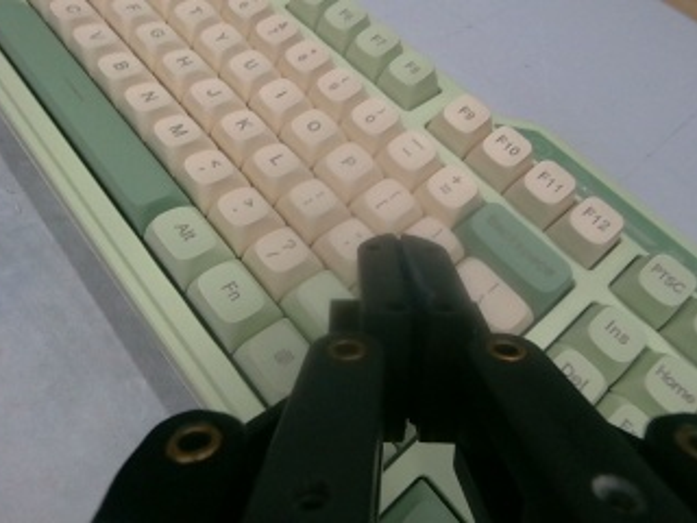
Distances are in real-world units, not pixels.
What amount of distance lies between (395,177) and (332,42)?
0.071 m

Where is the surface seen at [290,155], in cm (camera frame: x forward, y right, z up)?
(15.5, -1.9, 3.5)

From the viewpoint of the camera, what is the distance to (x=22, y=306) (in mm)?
148

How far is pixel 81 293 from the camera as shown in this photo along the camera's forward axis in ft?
0.501

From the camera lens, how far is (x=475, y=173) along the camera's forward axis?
16.3 centimetres

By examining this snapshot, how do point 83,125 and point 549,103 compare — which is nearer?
point 83,125

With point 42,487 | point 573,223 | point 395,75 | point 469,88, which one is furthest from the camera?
point 469,88

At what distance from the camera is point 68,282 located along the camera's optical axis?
15.4 cm

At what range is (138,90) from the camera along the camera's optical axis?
0.531ft

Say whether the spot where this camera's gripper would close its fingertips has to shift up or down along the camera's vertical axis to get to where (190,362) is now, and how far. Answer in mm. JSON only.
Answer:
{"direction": "down", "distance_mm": 20}

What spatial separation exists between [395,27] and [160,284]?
0.197 m

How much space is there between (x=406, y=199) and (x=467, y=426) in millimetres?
89

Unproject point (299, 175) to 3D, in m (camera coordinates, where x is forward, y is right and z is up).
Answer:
(0.152, -0.016, 0.028)

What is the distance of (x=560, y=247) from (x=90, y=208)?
0.148m

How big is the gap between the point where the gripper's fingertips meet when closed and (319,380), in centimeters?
5.1

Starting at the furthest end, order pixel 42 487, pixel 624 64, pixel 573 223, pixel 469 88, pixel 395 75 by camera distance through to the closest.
pixel 624 64, pixel 469 88, pixel 395 75, pixel 573 223, pixel 42 487

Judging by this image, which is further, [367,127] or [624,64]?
[624,64]

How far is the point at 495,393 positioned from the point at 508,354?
0.035ft

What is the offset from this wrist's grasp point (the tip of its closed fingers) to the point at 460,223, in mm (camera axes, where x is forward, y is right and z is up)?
(38, 25, 19)

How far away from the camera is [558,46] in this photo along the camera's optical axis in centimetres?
26.9

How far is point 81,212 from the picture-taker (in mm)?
146

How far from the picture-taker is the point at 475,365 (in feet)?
0.224

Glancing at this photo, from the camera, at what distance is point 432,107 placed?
0.178 meters

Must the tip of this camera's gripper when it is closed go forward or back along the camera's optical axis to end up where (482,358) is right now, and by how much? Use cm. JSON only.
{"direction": "back", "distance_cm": 4.3}

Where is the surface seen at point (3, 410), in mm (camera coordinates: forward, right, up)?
(132, -95, -41)

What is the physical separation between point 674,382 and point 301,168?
0.405 feet

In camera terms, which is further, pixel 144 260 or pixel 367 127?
pixel 367 127
